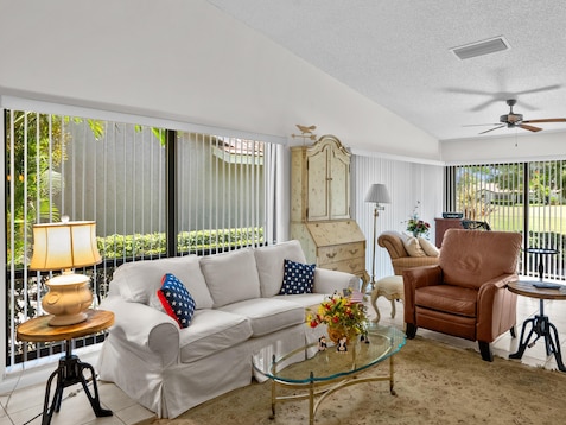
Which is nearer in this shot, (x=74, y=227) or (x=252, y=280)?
(x=74, y=227)

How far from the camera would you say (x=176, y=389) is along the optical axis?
272 centimetres

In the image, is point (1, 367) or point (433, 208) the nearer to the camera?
point (1, 367)

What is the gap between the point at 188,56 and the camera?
4.14 meters

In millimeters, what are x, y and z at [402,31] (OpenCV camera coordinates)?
(1185, -1787, 3954)

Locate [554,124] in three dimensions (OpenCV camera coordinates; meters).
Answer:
(4.15, -1.35, 6.02)

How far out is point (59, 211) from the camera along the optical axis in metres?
3.39

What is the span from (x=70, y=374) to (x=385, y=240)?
3.90 m

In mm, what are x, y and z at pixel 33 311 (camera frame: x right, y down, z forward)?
(-1918, 761, 3381)

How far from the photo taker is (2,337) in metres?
3.17

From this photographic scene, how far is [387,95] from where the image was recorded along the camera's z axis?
5.72 metres

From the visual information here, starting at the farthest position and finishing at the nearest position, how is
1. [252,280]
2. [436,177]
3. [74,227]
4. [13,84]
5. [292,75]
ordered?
[436,177], [292,75], [252,280], [13,84], [74,227]

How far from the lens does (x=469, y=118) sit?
615 cm

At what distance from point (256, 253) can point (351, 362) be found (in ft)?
5.66

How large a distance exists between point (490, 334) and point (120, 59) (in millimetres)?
3908

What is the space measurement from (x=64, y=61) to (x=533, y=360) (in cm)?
453

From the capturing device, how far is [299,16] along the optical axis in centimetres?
408

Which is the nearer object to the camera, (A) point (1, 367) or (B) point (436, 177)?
(A) point (1, 367)

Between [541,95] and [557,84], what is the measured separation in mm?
350

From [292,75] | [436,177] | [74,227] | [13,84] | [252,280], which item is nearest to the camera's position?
[74,227]

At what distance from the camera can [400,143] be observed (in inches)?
265

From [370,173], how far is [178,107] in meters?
3.34

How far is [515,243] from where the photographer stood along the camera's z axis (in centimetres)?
386
